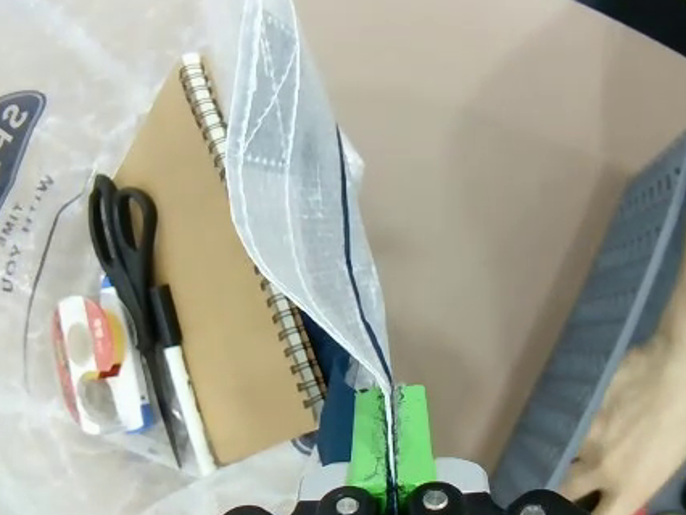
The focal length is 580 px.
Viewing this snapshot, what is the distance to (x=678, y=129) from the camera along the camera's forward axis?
39.4cm

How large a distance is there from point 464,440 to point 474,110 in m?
0.229

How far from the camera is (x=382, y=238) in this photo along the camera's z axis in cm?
38.6

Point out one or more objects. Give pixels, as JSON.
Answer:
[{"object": "tan spiral notebook", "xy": [231, 267]}, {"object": "marker", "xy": [182, 387]}, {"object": "tape roll", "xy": [90, 359]}]

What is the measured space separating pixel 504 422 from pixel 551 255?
116 mm

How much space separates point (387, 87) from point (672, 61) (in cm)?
23.7

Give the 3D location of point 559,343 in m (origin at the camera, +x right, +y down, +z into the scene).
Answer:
(0.139, 0.054, 0.355)

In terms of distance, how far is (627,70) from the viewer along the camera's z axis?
405mm

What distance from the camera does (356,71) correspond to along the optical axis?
1.365 feet

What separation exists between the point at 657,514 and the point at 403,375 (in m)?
0.210

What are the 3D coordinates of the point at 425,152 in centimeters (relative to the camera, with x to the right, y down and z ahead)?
(5.7, -7.4, 40.0)

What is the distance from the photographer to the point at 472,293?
37.6 centimetres

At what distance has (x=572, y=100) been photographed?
1.321ft

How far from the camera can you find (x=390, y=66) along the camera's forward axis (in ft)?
1.365

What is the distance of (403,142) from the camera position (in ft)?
1.318
